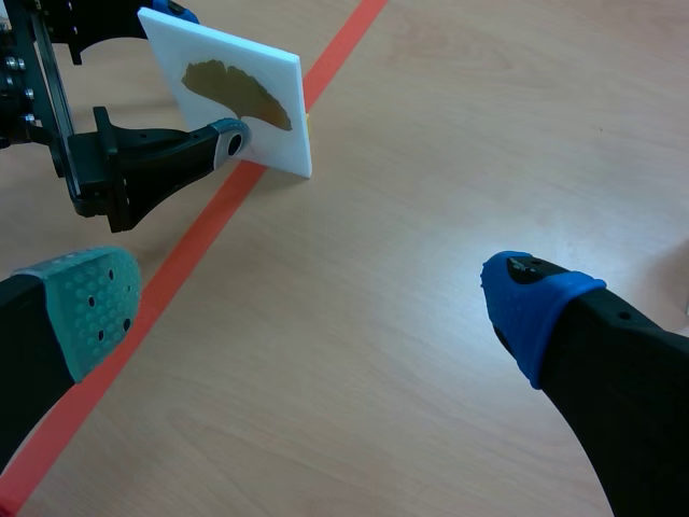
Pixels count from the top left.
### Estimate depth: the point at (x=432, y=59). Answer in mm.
I'd say 337 mm.

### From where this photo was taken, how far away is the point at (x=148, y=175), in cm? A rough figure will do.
It's about 20 cm away.

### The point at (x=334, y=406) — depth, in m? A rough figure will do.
Roughly 0.24 m.

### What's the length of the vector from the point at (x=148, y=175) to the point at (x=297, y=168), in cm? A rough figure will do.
Approximately 11 cm.

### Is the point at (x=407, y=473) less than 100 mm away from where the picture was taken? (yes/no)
No.

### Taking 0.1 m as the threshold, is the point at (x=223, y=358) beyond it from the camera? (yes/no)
Yes.

